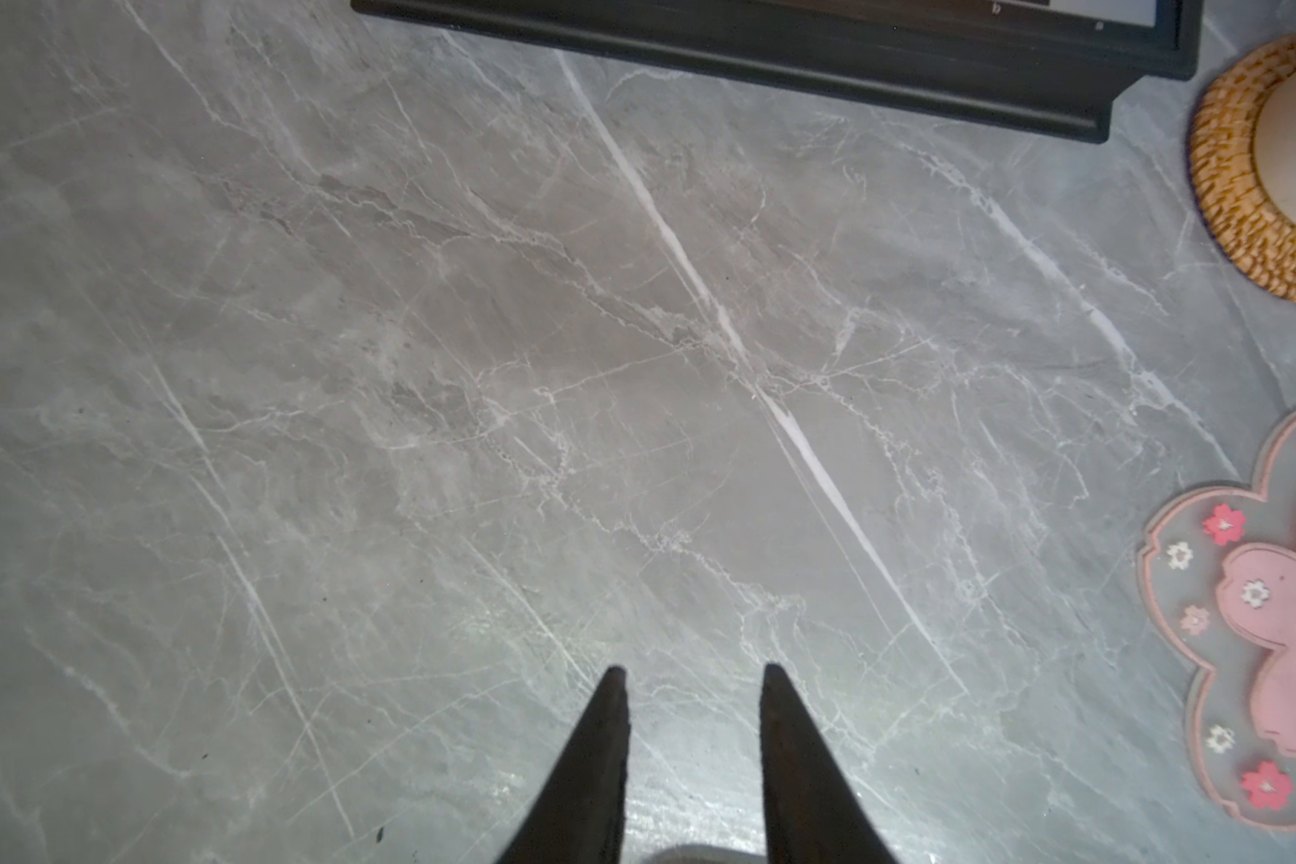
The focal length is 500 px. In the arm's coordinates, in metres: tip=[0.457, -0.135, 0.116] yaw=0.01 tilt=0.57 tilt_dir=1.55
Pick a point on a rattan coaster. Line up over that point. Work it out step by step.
Rattan coaster: at (1240, 228)
Spot straight below the gripper: (684, 578)
Error right in the image ≈ 0.222 m
Error up in the image ≈ 0.128 m
Image right, in the arm's axes = (cos(yaw), sin(yaw)) = (cos(0.01), sin(0.01)) = (1.000, 0.010)
Image up, in the arm's axes = (-sin(yaw), cos(yaw)) = (-0.010, 1.000)
Move = error right · image right + error up · image up = 0.222 · (1.000, 0.010) + 0.128 · (-0.010, 1.000) = (0.221, 0.130) m
Target = tip + move = (0.457, -0.135) + (0.221, 0.130) = (0.678, -0.005) m
Distance to move = √(0.221² + 0.130²) = 0.256 m
Lined up before the move (within 0.02 m)? 0.256 ≥ 0.02, so no
